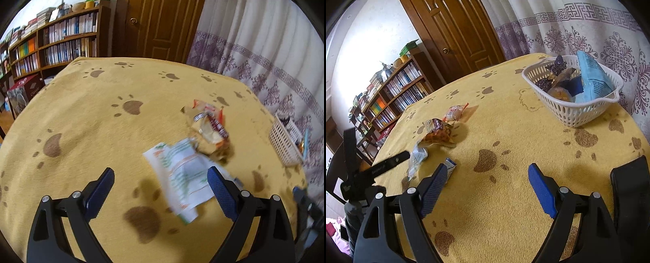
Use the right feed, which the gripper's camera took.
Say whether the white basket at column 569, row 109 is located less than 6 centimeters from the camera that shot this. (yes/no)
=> No.
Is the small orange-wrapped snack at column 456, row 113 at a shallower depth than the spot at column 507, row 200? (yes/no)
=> No.
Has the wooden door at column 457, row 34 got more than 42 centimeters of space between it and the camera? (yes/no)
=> Yes.
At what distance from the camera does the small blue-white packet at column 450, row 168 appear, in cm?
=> 20.7 centimeters.
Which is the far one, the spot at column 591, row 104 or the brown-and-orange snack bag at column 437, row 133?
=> The brown-and-orange snack bag at column 437, row 133.
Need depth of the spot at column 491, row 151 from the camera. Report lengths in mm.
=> 208 millimeters.
